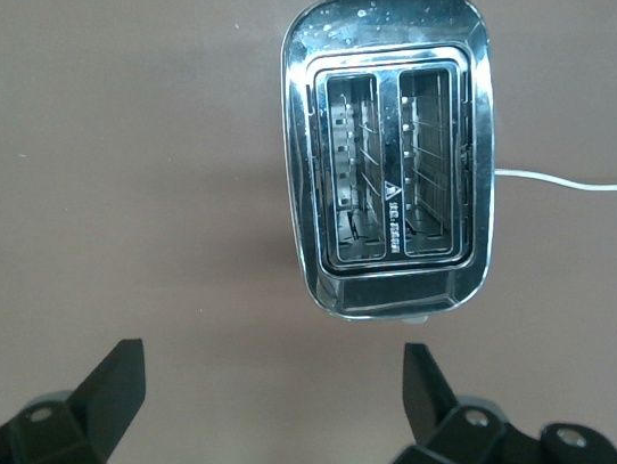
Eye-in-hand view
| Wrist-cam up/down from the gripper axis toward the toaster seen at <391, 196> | Up. |
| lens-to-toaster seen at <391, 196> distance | 13.2 inches. |
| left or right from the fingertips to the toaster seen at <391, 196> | Right. |
